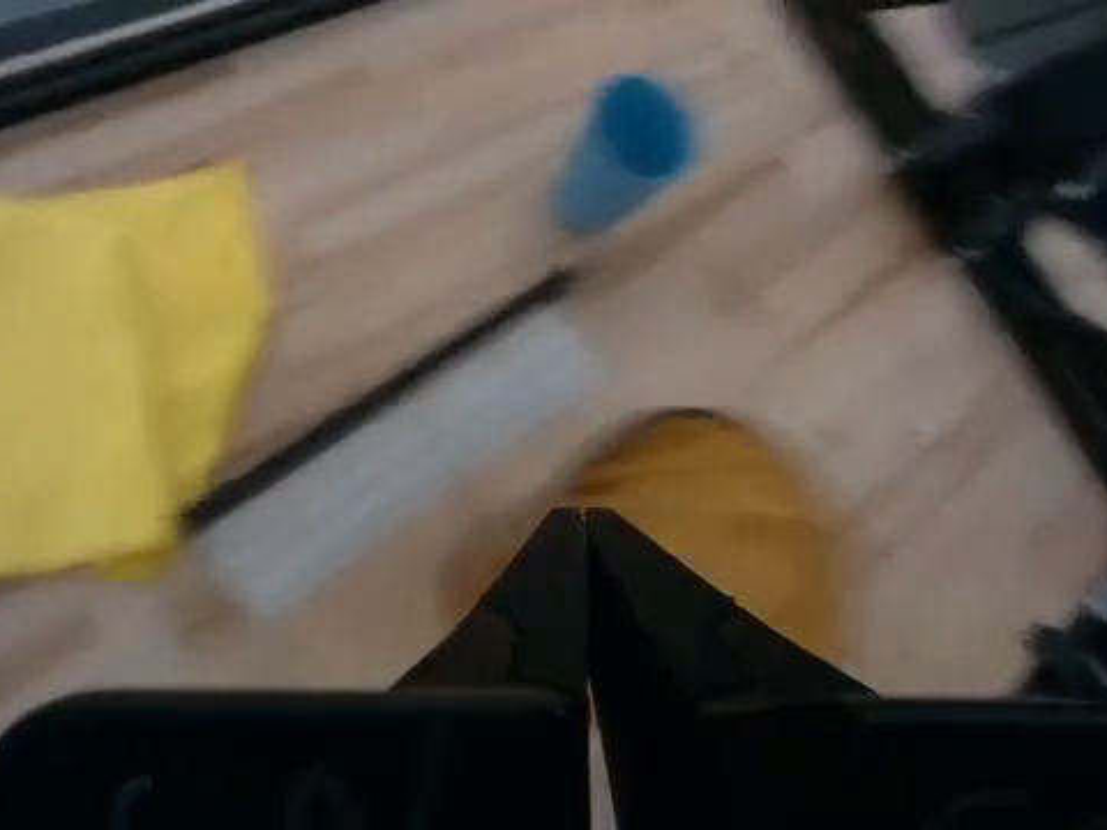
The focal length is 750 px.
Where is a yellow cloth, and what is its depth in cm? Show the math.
Position in the image: (14, 335)
Opposite edges: (12, 199), (28, 572)
Size in the image = sqrt((28 - 12)^2 + (572 - 199)^2) = 373 px
Actual size ≈ 21.0 cm
Depth = focal length * actual size / size in the image = 750 * 21.0 / 373 = 42.2 cm
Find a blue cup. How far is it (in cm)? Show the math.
Position in the image: (651, 111)
Opposite edges: (599, 232), (664, 86)
Size in the image = sqrt((664 - 599)^2 + (232 - 86)^2) = 160 px
Actual size ≈ 10.4 cm
Depth = focal length * actual size / size in the image = 750 * 10.4 / 160 = 48.8 cm
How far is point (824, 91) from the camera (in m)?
0.68
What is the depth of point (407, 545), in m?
0.33
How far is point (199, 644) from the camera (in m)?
0.42
